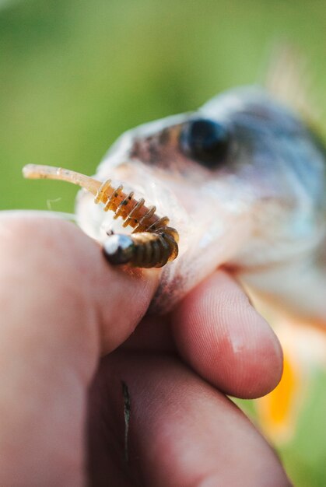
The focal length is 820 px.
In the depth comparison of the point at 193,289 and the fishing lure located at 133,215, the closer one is the fishing lure located at 133,215.
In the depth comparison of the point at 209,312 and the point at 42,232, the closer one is the point at 42,232.
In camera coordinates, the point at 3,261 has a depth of 13.3 cm.
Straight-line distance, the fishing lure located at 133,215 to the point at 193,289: 3.3 cm.
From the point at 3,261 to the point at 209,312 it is 5.8 cm.
